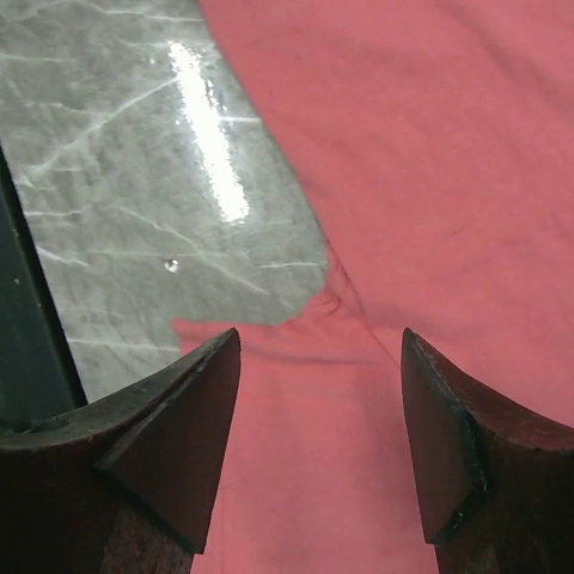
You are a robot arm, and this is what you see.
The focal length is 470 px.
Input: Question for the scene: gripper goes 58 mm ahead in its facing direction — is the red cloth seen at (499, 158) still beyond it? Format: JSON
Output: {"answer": true}
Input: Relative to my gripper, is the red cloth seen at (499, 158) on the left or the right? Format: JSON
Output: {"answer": "right"}
